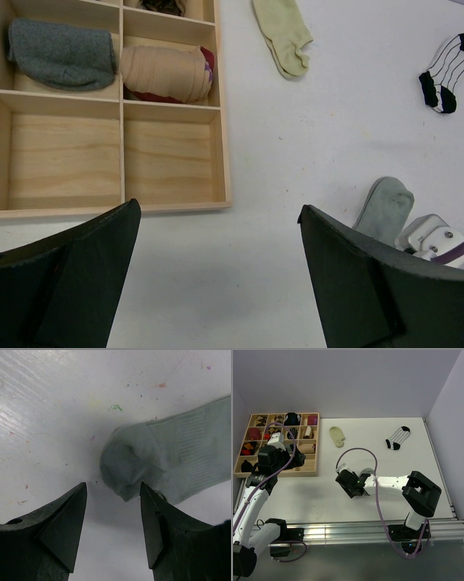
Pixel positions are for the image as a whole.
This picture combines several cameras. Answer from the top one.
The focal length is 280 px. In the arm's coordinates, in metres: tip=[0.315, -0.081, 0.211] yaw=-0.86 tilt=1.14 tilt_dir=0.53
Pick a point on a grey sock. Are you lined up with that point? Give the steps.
Grey sock: at (384, 208)
Spot straight below the gripper: (164, 226)
Gap right in the image ≈ 0.342 m
Gap up in the image ≈ 0.037 m
Image right, in the arm's axes = (cos(yaw), sin(yaw)) = (cos(-0.86), sin(-0.86)) = (0.652, -0.758)
Image up, in the arm's axes = (-sin(yaw), cos(yaw)) = (0.758, 0.652)
Move = gap right × image right + gap up × image up = 0.342 × (0.652, -0.758) + 0.037 × (0.758, 0.652) = (0.251, -0.235) m
Goal = tip + move = (0.315, -0.081) + (0.251, -0.235) = (0.566, -0.316) m
Length of the move = √(0.251² + (-0.235)²) = 0.344 m
Lined up (within 0.02 m)? 0.344 ≥ 0.02, so no
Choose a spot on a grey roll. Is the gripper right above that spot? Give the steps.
Grey roll: at (61, 54)
Spot straight below the gripper: (164, 226)
Gap right in the image ≈ -0.122 m
Gap up in the image ≈ 0.167 m
Image right, in the arm's axes = (cos(yaw), sin(yaw)) = (cos(-0.86), sin(-0.86)) = (0.652, -0.758)
Image up, in the arm's axes = (-sin(yaw), cos(yaw)) = (0.758, 0.652)
Move = gap right × image right + gap up × image up = -0.122 × (0.652, -0.758) + 0.167 × (0.758, 0.652) = (0.047, 0.201) m
Goal = tip + move = (0.315, -0.081) + (0.047, 0.201) = (0.362, 0.120) m
Length of the move = √(0.047² + 0.201²) = 0.206 m
Lined up (within 0.02 m)? 0.206 ≥ 0.02, so no
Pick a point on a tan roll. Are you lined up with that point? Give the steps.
Tan roll: at (166, 72)
Spot straight below the gripper: (164, 226)
Gap right in the image ≈ -0.017 m
Gap up in the image ≈ 0.158 m
Image right, in the arm's axes = (cos(yaw), sin(yaw)) = (cos(-0.86), sin(-0.86)) = (0.652, -0.758)
Image up, in the arm's axes = (-sin(yaw), cos(yaw)) = (0.758, 0.652)
Move = gap right × image right + gap up × image up = -0.017 × (0.652, -0.758) + 0.158 × (0.758, 0.652) = (0.109, 0.116) m
Goal = tip + move = (0.315, -0.081) + (0.109, 0.116) = (0.424, 0.035) m
Length of the move = √(0.109² + 0.116²) = 0.159 m
Lined up (within 0.02 m)? 0.159 ≥ 0.02, so no
